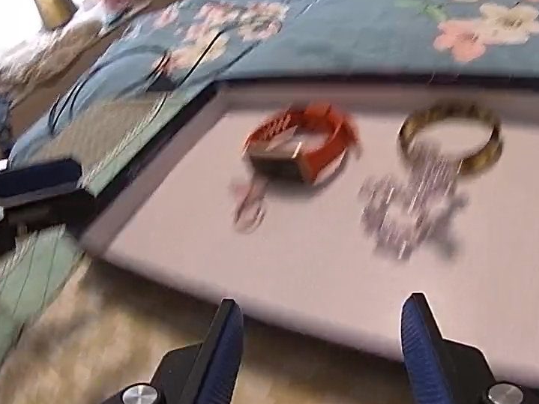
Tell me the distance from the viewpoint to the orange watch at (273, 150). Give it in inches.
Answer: approximately 11.0 inches
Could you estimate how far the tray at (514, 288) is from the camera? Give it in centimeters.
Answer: approximately 18.9 centimeters
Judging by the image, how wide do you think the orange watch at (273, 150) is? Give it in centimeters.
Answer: approximately 6.6 centimeters
